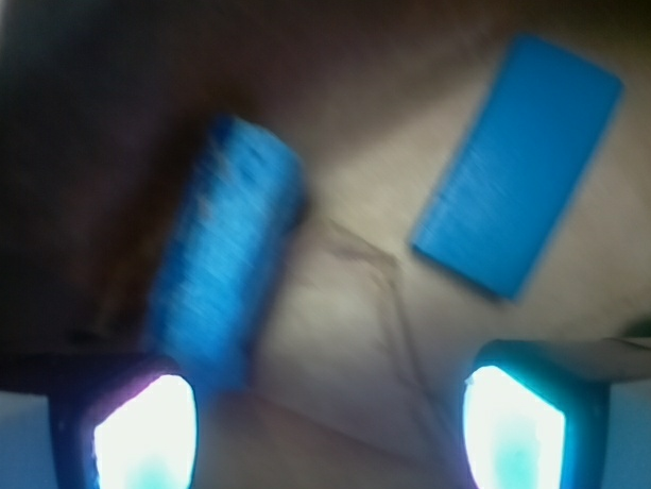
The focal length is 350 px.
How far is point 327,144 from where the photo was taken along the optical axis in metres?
0.121

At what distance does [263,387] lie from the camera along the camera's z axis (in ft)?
0.397

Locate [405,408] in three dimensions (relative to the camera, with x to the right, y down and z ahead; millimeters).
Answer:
(25, 52, 109)

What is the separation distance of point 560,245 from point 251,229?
0.297 ft

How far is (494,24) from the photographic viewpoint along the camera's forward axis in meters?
0.109

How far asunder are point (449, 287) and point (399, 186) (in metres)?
0.036

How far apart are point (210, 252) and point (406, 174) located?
0.218ft

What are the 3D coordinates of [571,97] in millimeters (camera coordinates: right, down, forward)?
(71, -42, 97)

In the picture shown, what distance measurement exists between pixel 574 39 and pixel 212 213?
124 mm

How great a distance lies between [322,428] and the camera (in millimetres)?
115

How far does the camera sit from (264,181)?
0.326 ft

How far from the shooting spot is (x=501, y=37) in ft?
0.358

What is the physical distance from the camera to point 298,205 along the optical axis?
0.123 meters

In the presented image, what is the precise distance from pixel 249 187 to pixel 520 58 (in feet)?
0.290

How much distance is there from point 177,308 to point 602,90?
5.51 inches

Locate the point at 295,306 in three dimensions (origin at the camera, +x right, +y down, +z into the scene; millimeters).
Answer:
(-10, 22, 121)

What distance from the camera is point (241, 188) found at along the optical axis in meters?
0.100

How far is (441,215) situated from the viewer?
0.339ft
